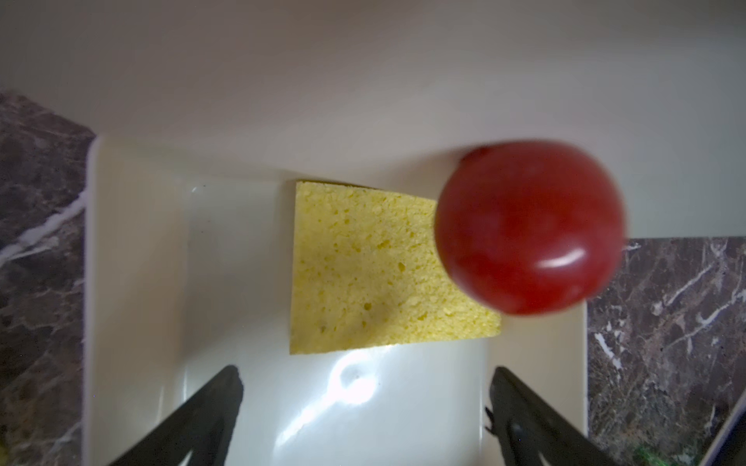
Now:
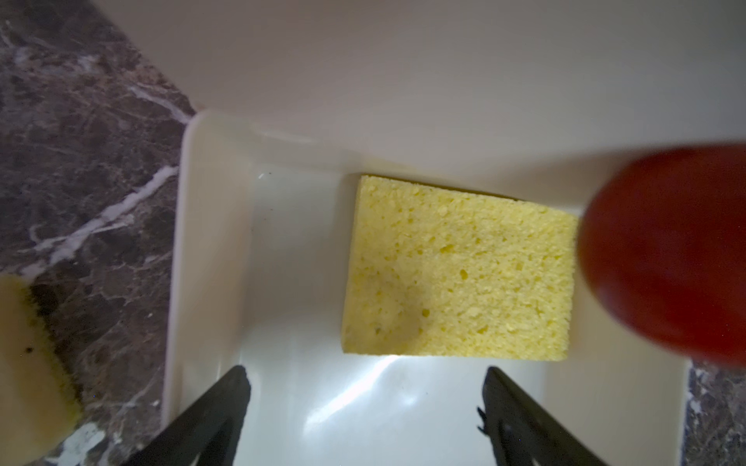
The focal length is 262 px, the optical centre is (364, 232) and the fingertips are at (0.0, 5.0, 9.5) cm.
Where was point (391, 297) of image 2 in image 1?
[333, 295]
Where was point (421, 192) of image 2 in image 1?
[355, 194]
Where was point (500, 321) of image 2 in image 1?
[438, 307]
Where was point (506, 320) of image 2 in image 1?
[443, 305]
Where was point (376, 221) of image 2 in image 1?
[313, 224]
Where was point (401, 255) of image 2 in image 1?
[340, 254]
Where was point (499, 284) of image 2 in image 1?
[434, 272]
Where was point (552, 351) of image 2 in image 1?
[487, 328]
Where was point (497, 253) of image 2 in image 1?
[430, 244]
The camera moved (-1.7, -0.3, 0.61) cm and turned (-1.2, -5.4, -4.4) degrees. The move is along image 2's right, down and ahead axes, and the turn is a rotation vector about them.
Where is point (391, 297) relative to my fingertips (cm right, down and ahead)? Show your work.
In image 1: (333, 295)
Lens distortion: small
With the camera's turn undone = (333, 295) rotated by (1.2, 5.4, 4.4) degrees = (353, 287)
Parallax in x = 353 - 391 = -38 px
Pixels from centre = 353 - 364 = -11 px
Depth = (focal length × move right - pixels from centre × move ahead) / parallax = (262 × (-1.7) - (-11) × 0.61) / (-38) = (-445.4 - (-6.71)) / (-38) = -438.69 / (-38) = 11.5 cm
Right of the camera ≈ 1.2 cm
Down from the camera ≈ 2.7 cm
From the fingertips = (right, down, depth) - fingertips = (1.2, 2.7, 11.5) - (0.0, 5.0, 9.5) = (1.2, -2.3, 2.0) cm
Between the fingers? no
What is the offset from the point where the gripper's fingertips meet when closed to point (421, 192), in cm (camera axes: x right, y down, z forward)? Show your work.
In image 1: (355, 194)
Lens distortion: small
With the camera's turn undone = (355, 194) rotated by (1.2, 5.4, 4.4) degrees = (383, 189)
Parallax in x = 383 - 421 = -38 px
Pixels from centre = 383 - 364 = 19 px
Depth = (focal length × move right - pixels from centre × move ahead) / parallax = (262 × (-1.7) - 19 × 0.61) / (-38) = (-445.4 - 11.59) / (-38) = -456.99 / (-38) = 12.0 cm
Right of the camera = (x - centre x) × depth / focal length = (421 - 364) × 12.0 / 262 = 2.6 cm
Down from the camera = (y - centre y) × depth / focal length = (192 - 232) × 12.0 / 262 = -1.8 cm
From the fingertips = (right, down, depth) - fingertips = (2.6, -1.8, 12.0) - (0.0, 5.0, 9.5) = (2.6, -6.8, 2.5) cm
Between the fingers? no
